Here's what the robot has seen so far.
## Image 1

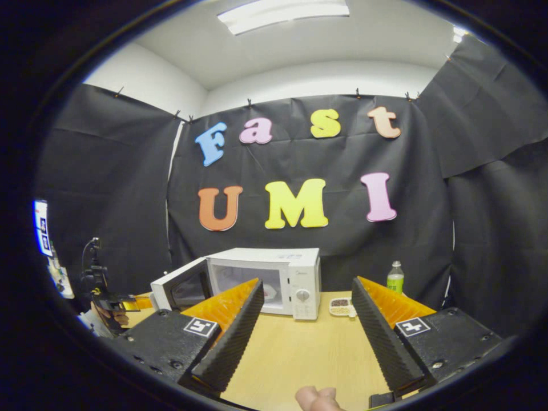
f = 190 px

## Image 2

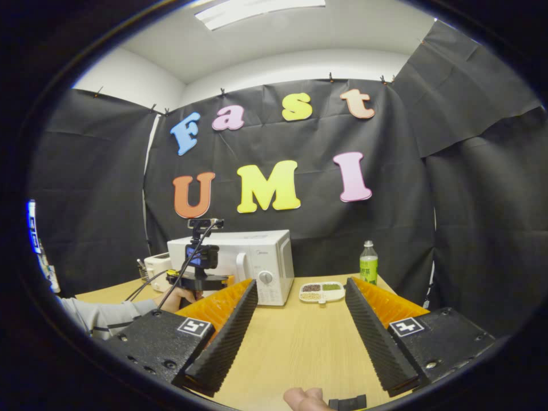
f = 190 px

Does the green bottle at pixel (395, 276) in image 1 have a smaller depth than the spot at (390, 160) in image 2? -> Yes.
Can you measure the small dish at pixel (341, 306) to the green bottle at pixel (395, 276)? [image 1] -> Around 25.3 cm.
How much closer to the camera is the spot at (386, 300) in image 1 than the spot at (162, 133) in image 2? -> 91.5 cm.
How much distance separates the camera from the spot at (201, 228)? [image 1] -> Around 103.7 cm.
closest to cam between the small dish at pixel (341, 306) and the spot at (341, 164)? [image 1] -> The small dish at pixel (341, 306).
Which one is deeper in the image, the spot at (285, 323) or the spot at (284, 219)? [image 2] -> The spot at (284, 219).
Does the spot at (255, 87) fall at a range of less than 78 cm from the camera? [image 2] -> No.
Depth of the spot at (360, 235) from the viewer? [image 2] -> Around 81.8 cm.
